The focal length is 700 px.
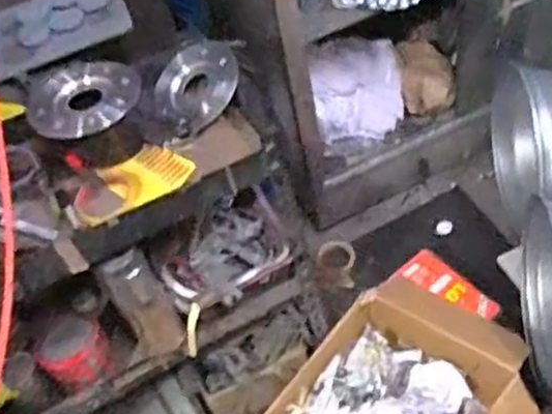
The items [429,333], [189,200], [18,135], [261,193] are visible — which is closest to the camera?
[189,200]

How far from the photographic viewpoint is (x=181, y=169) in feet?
3.520

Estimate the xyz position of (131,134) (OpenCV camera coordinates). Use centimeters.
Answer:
(-22.3, -11.3, 114.1)

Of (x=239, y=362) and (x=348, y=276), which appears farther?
(x=348, y=276)

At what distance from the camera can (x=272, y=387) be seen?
1463 millimetres

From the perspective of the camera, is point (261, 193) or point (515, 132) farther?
point (515, 132)

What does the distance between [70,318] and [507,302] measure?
42.71 inches

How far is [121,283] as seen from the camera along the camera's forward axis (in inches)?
42.04

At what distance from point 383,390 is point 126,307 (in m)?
0.570

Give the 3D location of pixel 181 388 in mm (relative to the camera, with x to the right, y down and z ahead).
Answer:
(-190, 373, 1457)

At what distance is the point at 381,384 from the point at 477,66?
841 mm

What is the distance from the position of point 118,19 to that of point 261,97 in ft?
1.075

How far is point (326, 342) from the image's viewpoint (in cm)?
138.9

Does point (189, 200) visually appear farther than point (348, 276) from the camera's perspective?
No

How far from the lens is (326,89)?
166.4cm

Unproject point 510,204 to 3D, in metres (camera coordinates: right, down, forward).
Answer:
(0.632, -0.008, 1.830)

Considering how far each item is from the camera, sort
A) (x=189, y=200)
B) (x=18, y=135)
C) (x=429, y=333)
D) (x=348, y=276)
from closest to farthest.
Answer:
(x=189, y=200)
(x=18, y=135)
(x=429, y=333)
(x=348, y=276)

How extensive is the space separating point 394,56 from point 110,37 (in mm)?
722

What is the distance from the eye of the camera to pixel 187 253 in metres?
1.220

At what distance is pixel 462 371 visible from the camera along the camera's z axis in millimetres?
1380

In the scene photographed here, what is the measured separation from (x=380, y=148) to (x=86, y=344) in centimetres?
92.8

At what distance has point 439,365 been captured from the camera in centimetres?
138.1

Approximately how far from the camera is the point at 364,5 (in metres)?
1.454
